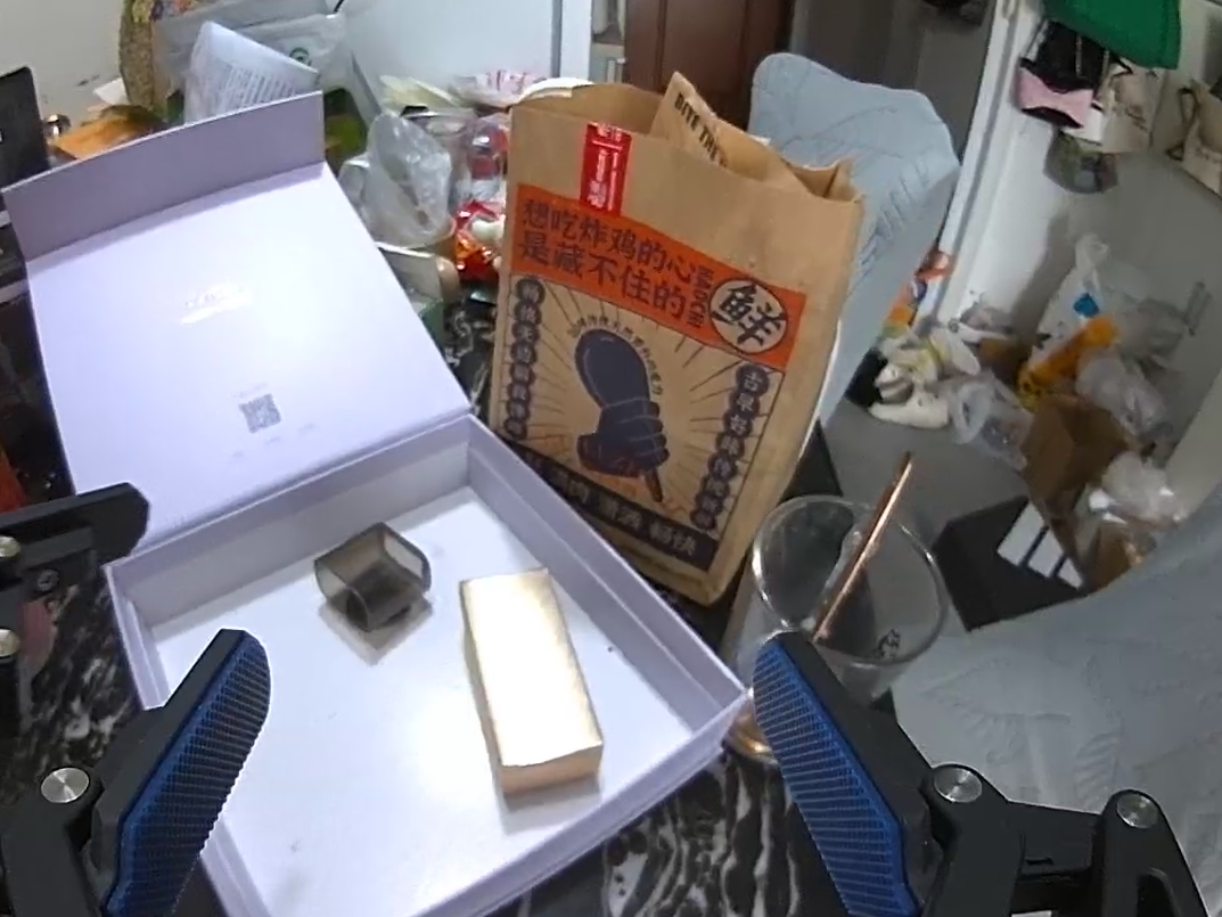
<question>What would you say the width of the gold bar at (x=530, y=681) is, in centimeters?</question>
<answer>4.7 cm</answer>
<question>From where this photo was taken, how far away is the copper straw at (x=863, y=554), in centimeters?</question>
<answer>27.9 cm</answer>
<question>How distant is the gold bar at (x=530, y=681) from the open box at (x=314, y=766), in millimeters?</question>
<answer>111 mm</answer>
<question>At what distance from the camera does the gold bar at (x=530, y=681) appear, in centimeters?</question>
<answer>29.3 cm</answer>
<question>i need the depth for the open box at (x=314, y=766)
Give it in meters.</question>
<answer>0.296 m</answer>
